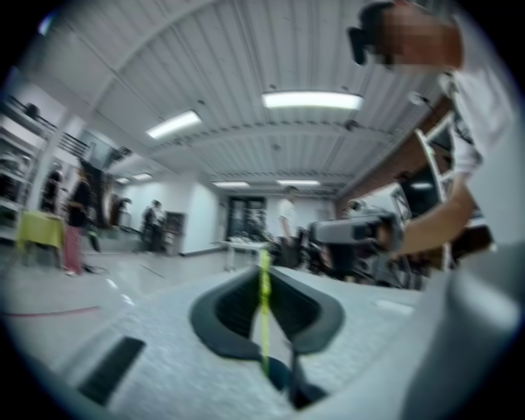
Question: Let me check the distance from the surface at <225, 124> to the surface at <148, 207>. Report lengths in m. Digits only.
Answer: 2.93

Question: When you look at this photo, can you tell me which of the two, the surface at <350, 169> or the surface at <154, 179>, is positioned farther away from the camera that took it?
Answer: surface at <154, 179>

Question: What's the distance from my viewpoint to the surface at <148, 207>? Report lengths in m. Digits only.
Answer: 2.66

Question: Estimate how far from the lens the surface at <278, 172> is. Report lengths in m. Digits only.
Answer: 3.91

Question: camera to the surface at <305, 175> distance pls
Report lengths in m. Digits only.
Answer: 3.92

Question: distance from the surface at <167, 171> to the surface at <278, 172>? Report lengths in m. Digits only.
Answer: 4.17

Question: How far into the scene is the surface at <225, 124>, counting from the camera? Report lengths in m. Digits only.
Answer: 2.07

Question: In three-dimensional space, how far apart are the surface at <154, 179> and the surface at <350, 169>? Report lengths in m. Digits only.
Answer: 7.05

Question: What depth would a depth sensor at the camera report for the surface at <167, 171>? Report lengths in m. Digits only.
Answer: 3.93

